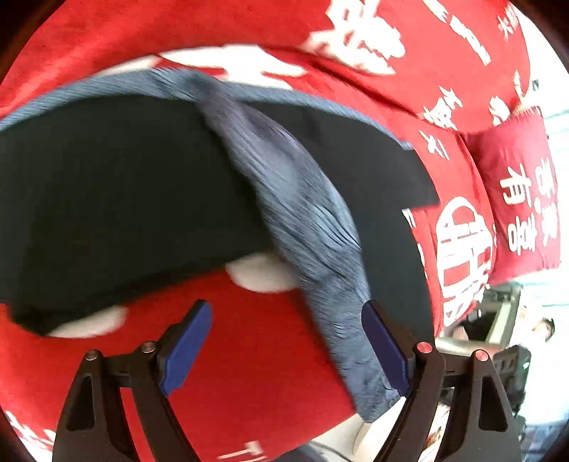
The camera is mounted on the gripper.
what depth is the pants seen at (306, 227) at
Report lengths in cm. Answer in a sentence.
The picture puts the pants seen at (306, 227) at a depth of 15.7 centimetres.
the depth at point (437, 229) in cm? Answer in a sentence.
The z-distance from the camera to point (437, 229) is 31.7 centimetres.
Is point (273, 73) farther from the camera than point (257, 377), or is it the other way around? Answer in a sentence.
Of point (273, 73) and point (257, 377), the one sitting further away is point (273, 73).
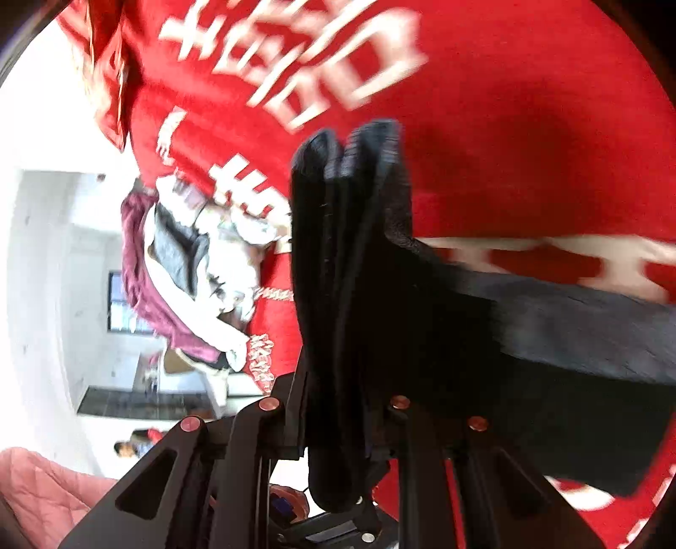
what depth is point (335, 299) at
Report lengths in cm. Answer in a sentence.
The picture puts point (335, 299) at a depth of 8.8 centimetres.
the depth at the red cloth seen at (528, 126) in cm? Answer in a sentence.
The z-distance from the camera to the red cloth seen at (528, 126) is 11.6 centimetres.
Is point (321, 313) farther from the camera than point (413, 442), or is it the other way around? Answer in a sentence.
Of point (321, 313) and point (413, 442), the one sitting further away is point (321, 313).
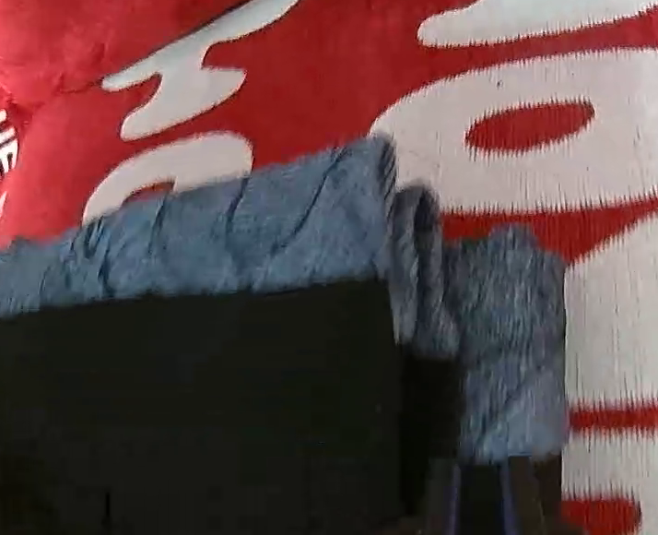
what depth is the pants seen at (184, 443) at
Report lengths in cm. Answer in a sentence.
The picture puts the pants seen at (184, 443) at a depth of 15.5 centimetres.
the depth at point (92, 245) in cm? Answer in a sentence.
The z-distance from the camera to point (92, 245) is 19.3 centimetres.
Is point (652, 530) farther from the camera than point (149, 246), or is it the other way around? Answer in a sentence.
Of point (652, 530) and point (149, 246), the one sitting further away is point (149, 246).
